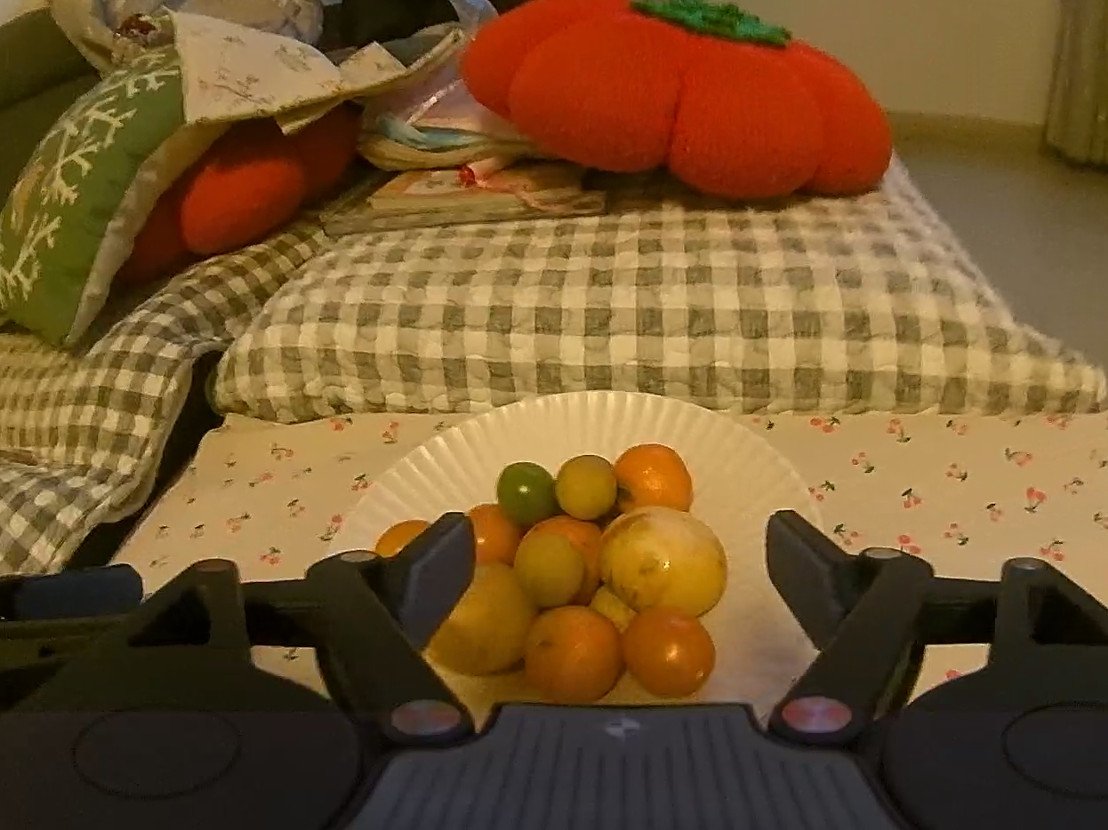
Which half of the frame is the worse place to drop a tool that must not touch the part of the white plate seen at (746, 482), right or left? Right.
If the white plate seen at (746, 482) were pushed sideways toward the image's nearest edge, would it go left or right? Right.
